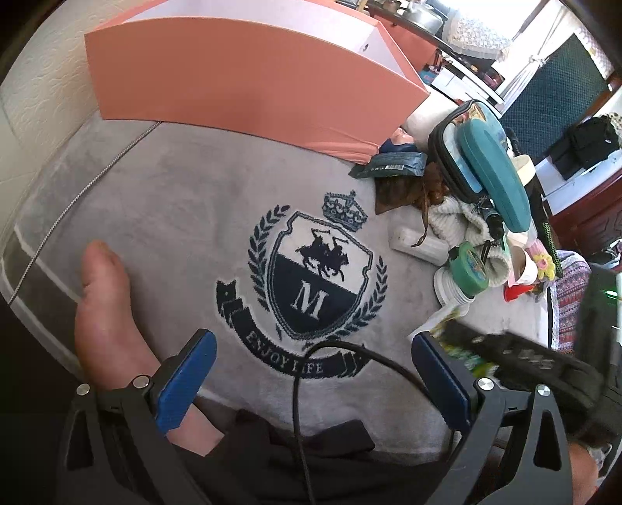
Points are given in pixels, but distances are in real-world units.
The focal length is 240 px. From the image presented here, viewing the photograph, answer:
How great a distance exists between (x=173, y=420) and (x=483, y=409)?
10.0 cm

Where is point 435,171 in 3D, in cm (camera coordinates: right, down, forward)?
(15.8, -11.4, 25.3)

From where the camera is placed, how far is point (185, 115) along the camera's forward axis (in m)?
0.214

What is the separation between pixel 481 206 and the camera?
0.249m

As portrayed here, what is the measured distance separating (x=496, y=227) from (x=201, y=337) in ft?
1.107

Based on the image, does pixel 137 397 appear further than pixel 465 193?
No

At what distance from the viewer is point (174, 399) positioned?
0.064 meters

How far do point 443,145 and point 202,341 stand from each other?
1.018ft

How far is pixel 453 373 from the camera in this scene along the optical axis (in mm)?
68

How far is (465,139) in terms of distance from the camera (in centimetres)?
22.6

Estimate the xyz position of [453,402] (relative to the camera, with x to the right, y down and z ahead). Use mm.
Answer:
(51, 49, 63)

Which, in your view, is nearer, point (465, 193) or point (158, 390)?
point (158, 390)

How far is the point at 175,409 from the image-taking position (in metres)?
0.063

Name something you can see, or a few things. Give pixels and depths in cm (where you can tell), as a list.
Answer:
- dark pouch (392, 164)
- pink box (240, 78)
- teal case (494, 163): 22.0 cm
- packet (441, 322)

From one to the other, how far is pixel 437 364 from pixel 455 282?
0.617 ft

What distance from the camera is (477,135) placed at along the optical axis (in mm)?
215

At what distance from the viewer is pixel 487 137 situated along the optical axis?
21.6cm
